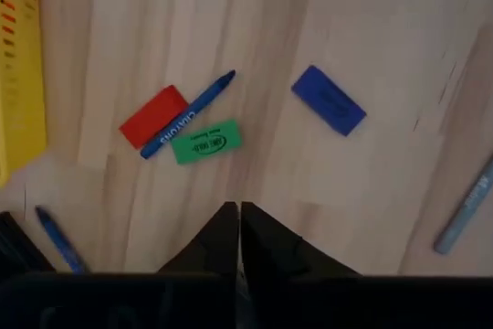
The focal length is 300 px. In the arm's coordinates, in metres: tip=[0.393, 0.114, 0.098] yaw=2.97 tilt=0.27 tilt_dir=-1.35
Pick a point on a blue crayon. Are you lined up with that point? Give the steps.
Blue crayon: at (217, 87)
Spot straight below the gripper: (246, 178)
Error right in the image ≈ -0.019 m
Error up in the image ≈ 0.065 m
Image right, in the arm's axes = (cos(yaw), sin(yaw)) = (cos(2.97), sin(2.97)) = (-0.985, 0.171)
Image up, in the arm's axes = (-sin(yaw), cos(yaw)) = (-0.171, -0.985)
Move = error right × image right + error up × image up = -0.019 × (-0.985, 0.171) + 0.065 × (-0.171, -0.985) = (0.008, -0.067) m
Target = tip + move = (0.393, 0.114) + (0.008, -0.067) = (0.401, 0.047) m
Distance to move = √(0.008² + (-0.067)²) = 0.067 m
Lined up (within 0.02 m)? 0.067 ≥ 0.02, so no
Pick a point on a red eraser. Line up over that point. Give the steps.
Red eraser: at (166, 105)
Spot straight below the gripper: (246, 178)
Error right in the image ≈ -0.056 m
Error up in the image ≈ 0.052 m
Image right, in the arm's axes = (cos(yaw), sin(yaw)) = (cos(2.97), sin(2.97)) = (-0.985, 0.171)
Image up, in the arm's axes = (-sin(yaw), cos(yaw)) = (-0.171, -0.985)
Move = error right × image right + error up × image up = -0.056 × (-0.985, 0.171) + 0.052 × (-0.171, -0.985) = (0.046, -0.061) m
Target = tip + move = (0.393, 0.114) + (0.046, -0.061) = (0.439, 0.053) m
Distance to move = √(0.046² + (-0.061)²) = 0.076 m
Lined up before the move (within 0.02 m)? 0.076 ≥ 0.02, so no
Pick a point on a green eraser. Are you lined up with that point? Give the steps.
Green eraser: at (197, 145)
Spot straight below the gripper: (246, 178)
Error right in the image ≈ -0.035 m
Error up in the image ≈ 0.024 m
Image right, in the arm's axes = (cos(yaw), sin(yaw)) = (cos(2.97), sin(2.97)) = (-0.985, 0.171)
Image up, in the arm's axes = (-sin(yaw), cos(yaw)) = (-0.171, -0.985)
Move = error right × image right + error up × image up = -0.035 × (-0.985, 0.171) + 0.024 × (-0.171, -0.985) = (0.030, -0.030) m
Target = tip + move = (0.393, 0.114) + (0.030, -0.030) = (0.423, 0.084) m
Distance to move = √(0.030² + (-0.030)²) = 0.042 m
Lined up (within 0.02 m)? 0.042 ≥ 0.02, so no
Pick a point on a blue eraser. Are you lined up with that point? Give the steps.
Blue eraser: at (320, 94)
Spot straight below the gripper: (246, 178)
Error right in the image ≈ 0.050 m
Error up in the image ≈ 0.058 m
Image right, in the arm's axes = (cos(yaw), sin(yaw)) = (cos(2.97), sin(2.97)) = (-0.985, 0.171)
Image up, in the arm's axes = (-sin(yaw), cos(yaw)) = (-0.171, -0.985)
Move = error right × image right + error up × image up = 0.050 × (-0.985, 0.171) + 0.058 × (-0.171, -0.985) = (-0.059, -0.049) m
Target = tip + move = (0.393, 0.114) + (-0.059, -0.049) = (0.334, 0.065) m
Distance to move = √((-0.059)² + (-0.049)²) = 0.077 m
Lined up (within 0.02 m)? 0.077 ≥ 0.02, so no
